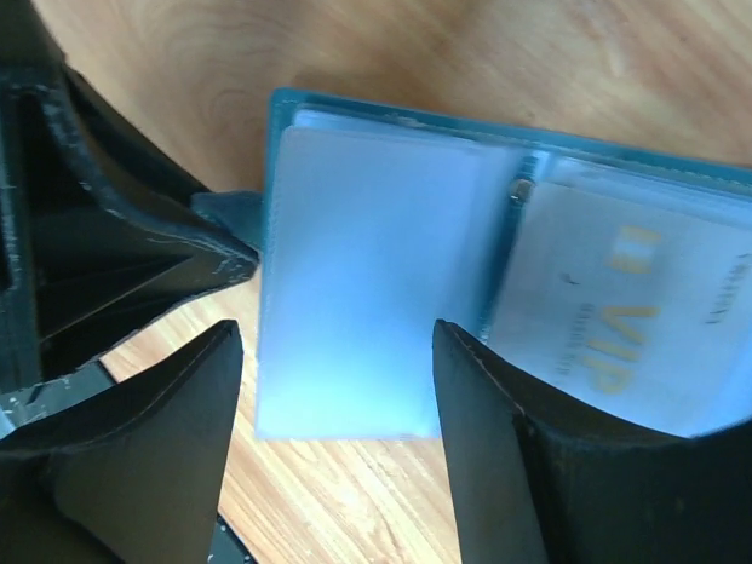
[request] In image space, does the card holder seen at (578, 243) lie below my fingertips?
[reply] no
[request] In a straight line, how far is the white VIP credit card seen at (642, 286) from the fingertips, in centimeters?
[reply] 8.5
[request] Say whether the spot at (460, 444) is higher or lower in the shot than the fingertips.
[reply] lower
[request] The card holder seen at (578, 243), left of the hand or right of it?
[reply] right
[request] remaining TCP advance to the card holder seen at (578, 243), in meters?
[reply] 0.007
